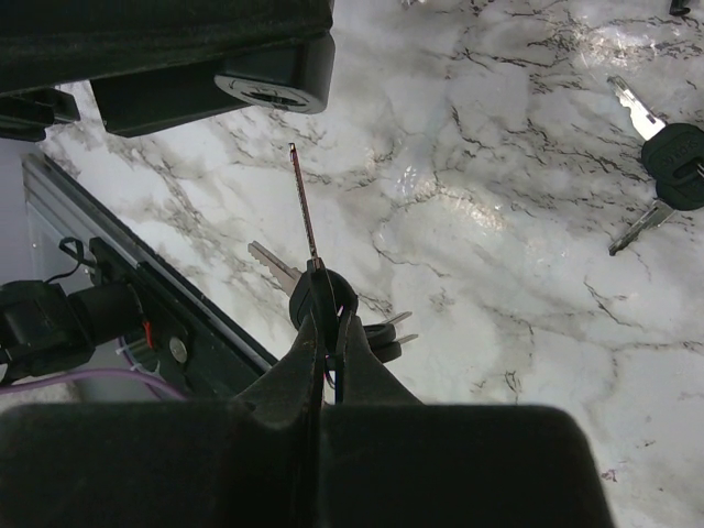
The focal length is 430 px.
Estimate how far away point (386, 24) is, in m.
0.237
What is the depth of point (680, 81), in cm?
17.2
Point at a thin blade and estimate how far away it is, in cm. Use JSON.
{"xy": [646, 123], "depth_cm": 18.0}
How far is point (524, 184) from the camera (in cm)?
21.8
